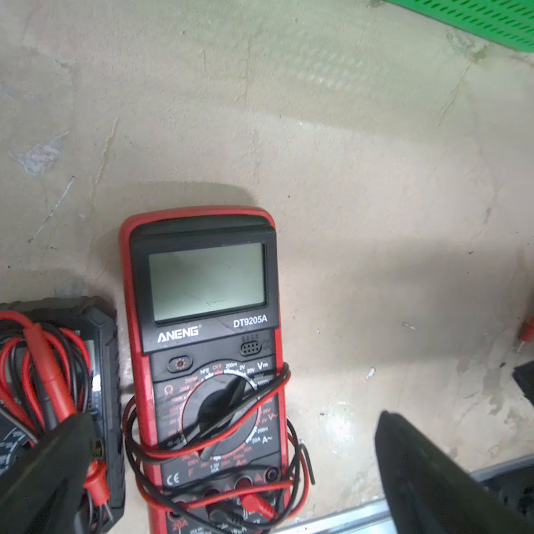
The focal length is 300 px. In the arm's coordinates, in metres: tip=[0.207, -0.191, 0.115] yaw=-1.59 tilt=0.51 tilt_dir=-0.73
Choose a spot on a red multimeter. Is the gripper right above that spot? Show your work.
Red multimeter: at (206, 346)
Where the gripper would land: (193, 350)
Gap right in the picture ~ 0.007 m
Gap up in the picture ~ 0.000 m
Picture right, in the arm's axes = (cos(yaw), sin(yaw)) = (cos(-1.59), sin(-1.59)) = (-0.019, -1.000)
Picture up, in the arm's axes = (-sin(yaw), cos(yaw)) = (1.000, -0.019)
Move = gap right * picture right + gap up * picture up = 0.007 * (-0.019, -1.000) + 0.000 * (1.000, -0.019) = (0.000, -0.007) m
Target = tip + move = (0.207, -0.191) + (0.000, -0.007) = (0.207, -0.198) m
Length of the move = sqrt(0.000**2 + (-0.007)**2) = 0.007 m
Lined up (within 0.02 m)? 0.007 < 0.02, so yes
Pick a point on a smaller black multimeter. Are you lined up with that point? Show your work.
Smaller black multimeter: at (40, 394)
Where the gripper would land: (193, 350)
Gap right in the picture ~ -0.069 m
Gap up in the picture ~ -0.008 m
Picture right, in the arm's axes = (cos(yaw), sin(yaw)) = (cos(-1.59), sin(-1.59)) = (-0.019, -1.000)
Picture up, in the arm's axes = (-sin(yaw), cos(yaw)) = (1.000, -0.019)
Move = gap right * picture right + gap up * picture up = -0.069 * (-0.019, -1.000) + (-0.008) * (1.000, -0.019) = (-0.007, 0.069) m
Target = tip + move = (0.207, -0.191) + (-0.007, 0.069) = (0.200, -0.122) m
Length of the move = sqrt((-0.007)**2 + 0.069**2) = 0.069 m
Lined up (within 0.02 m)? 0.069 >= 0.02, so no
